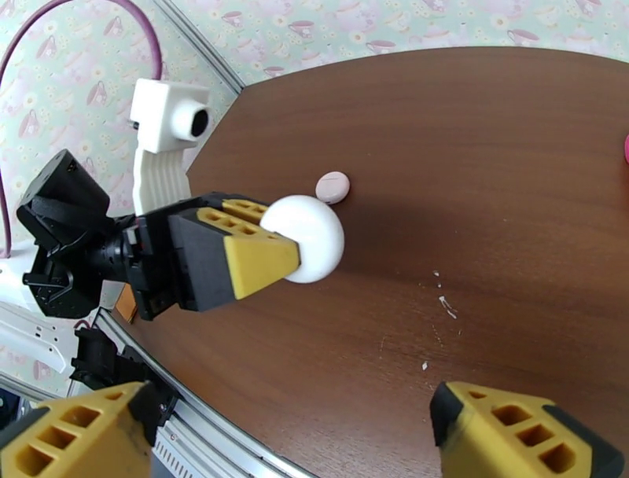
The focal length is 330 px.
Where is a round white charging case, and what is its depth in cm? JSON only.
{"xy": [307, 235], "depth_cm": 17.7}
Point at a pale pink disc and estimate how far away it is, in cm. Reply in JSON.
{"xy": [332, 186], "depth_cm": 44.8}
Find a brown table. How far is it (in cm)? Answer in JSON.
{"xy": [512, 141], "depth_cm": 34.5}
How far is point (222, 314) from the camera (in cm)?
46.0
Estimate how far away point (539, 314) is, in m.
0.24
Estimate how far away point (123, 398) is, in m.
0.07
